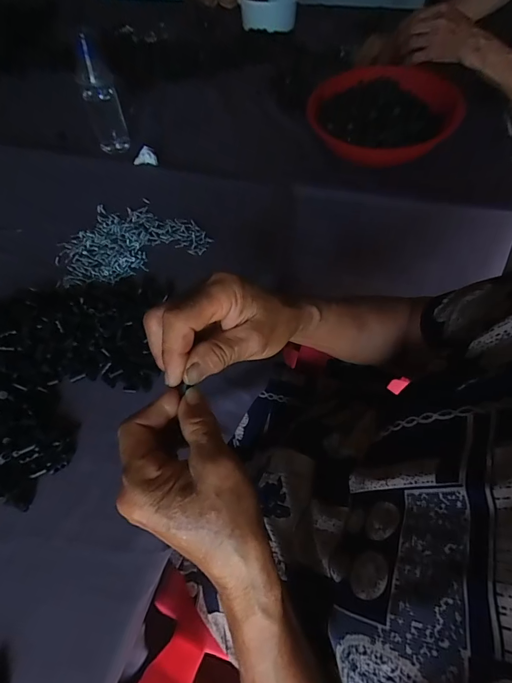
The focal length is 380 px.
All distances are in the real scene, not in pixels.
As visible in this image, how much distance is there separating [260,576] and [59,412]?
0.310 m

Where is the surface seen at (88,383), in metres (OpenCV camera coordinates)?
(-0.194, 0.049, 0.435)

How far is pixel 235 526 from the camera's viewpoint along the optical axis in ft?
0.631

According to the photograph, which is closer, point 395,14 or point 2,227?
point 2,227

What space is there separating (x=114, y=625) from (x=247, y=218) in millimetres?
564

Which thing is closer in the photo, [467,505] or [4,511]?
[467,505]

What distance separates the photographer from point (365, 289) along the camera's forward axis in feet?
2.327

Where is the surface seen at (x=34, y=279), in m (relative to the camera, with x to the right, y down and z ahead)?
(-0.312, -0.088, 0.529)

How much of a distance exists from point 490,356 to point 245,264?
50.1cm

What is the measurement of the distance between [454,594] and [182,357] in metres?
0.194

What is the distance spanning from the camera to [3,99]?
0.802m

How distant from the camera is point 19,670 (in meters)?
0.300

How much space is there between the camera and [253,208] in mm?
624

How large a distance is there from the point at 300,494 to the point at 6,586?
0.271 metres

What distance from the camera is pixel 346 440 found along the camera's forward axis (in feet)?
1.193

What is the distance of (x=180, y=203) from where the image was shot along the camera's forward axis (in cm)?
64.2

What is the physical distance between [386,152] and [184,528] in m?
0.615

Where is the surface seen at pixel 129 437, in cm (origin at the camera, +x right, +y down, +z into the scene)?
(-7.1, 5.4, 21.1)

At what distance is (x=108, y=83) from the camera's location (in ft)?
2.224

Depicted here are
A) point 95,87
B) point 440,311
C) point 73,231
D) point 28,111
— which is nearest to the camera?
point 440,311

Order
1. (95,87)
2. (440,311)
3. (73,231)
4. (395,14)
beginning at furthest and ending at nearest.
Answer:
(395,14) > (95,87) > (73,231) > (440,311)

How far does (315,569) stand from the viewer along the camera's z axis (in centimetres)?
29.7

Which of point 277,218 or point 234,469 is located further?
point 277,218
